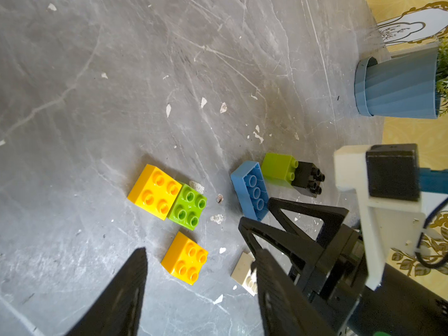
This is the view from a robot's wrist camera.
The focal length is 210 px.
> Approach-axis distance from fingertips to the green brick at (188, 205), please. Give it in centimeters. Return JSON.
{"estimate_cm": 8.6}
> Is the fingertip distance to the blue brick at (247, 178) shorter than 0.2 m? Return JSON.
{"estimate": true}
